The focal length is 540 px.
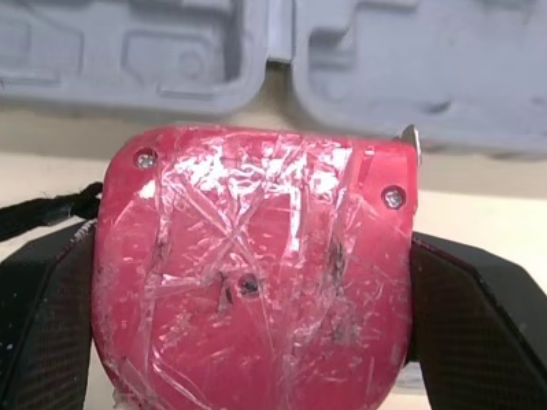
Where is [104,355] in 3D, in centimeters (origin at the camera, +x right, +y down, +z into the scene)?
(-2.9, 2.6, 8.8)

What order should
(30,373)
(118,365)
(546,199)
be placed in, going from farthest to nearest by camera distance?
(546,199) → (118,365) → (30,373)

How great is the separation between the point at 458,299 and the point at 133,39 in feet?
0.408

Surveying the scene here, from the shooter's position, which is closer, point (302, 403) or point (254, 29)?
point (302, 403)

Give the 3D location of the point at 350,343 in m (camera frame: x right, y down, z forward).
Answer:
(0.013, 0.023, 0.092)

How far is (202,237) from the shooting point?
0.304 ft

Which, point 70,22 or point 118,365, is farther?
point 70,22

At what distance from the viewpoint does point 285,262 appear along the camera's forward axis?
93mm

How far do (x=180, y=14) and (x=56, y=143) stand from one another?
0.055 m

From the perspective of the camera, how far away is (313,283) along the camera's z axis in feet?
0.305

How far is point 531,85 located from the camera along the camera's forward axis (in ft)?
0.649

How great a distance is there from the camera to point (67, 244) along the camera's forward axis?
84 mm

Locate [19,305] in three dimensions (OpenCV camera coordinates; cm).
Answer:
(-3.3, 1.3, 6.6)

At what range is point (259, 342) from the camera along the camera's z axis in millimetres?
89

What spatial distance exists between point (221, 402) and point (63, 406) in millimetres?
25

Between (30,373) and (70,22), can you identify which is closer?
(30,373)

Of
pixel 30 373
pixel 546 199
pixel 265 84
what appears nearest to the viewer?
pixel 30 373

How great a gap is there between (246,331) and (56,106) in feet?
0.291

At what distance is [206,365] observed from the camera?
88 millimetres

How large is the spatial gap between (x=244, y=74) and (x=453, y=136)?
6.5 centimetres

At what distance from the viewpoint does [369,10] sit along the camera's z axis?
0.183m

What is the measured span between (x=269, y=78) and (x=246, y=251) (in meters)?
0.097

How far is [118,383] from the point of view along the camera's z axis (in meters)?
0.087
